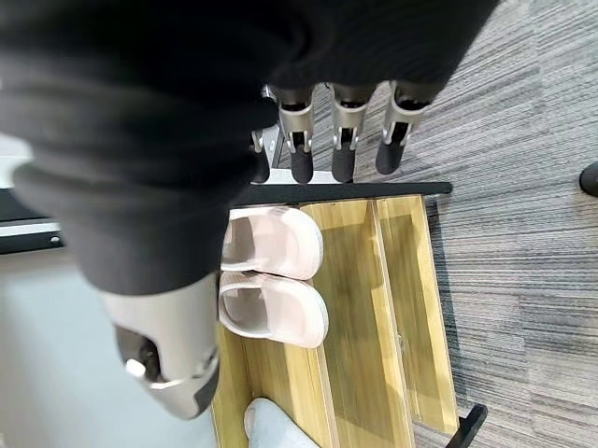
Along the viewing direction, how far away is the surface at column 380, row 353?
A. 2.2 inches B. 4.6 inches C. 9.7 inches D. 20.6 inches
D
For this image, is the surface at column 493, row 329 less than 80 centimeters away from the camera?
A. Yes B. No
A
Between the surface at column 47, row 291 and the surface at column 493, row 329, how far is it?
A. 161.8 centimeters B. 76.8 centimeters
B
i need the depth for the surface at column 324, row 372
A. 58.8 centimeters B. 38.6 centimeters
B
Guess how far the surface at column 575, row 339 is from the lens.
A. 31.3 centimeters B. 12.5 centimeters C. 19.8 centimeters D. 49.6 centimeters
D
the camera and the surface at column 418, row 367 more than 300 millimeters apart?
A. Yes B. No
A
